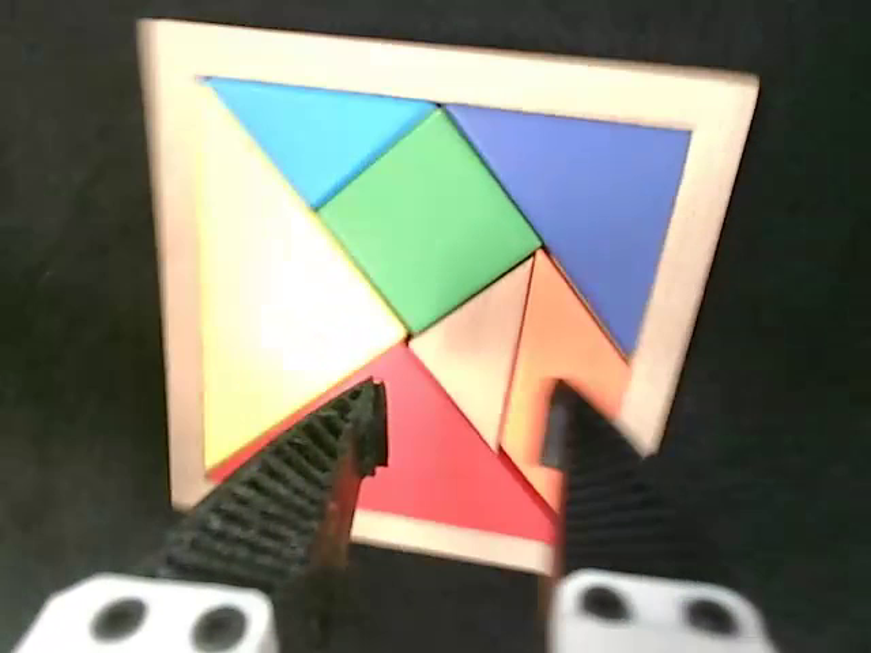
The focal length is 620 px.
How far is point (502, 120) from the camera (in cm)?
13.2
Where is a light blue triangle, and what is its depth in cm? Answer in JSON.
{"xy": [328, 123], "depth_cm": 13.6}
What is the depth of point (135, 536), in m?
0.187
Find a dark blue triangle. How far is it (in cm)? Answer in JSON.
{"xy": [592, 191], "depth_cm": 13.4}
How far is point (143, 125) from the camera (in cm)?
14.6
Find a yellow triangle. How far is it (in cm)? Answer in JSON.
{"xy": [279, 306], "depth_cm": 15.3}
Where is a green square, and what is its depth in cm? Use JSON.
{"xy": [429, 219], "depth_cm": 14.0}
